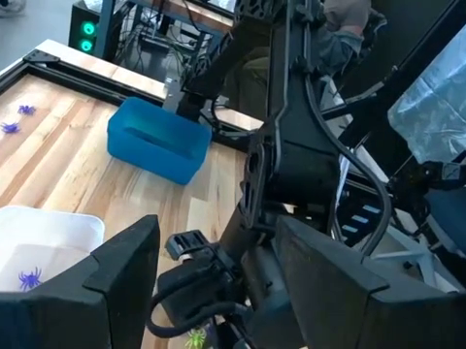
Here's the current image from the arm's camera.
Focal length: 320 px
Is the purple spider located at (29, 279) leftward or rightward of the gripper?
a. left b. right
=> a. left
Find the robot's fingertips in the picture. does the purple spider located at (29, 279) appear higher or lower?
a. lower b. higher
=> a. lower
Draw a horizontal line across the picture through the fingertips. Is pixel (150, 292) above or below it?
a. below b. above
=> a. below
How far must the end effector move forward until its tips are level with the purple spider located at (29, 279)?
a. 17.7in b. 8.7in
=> b. 8.7in
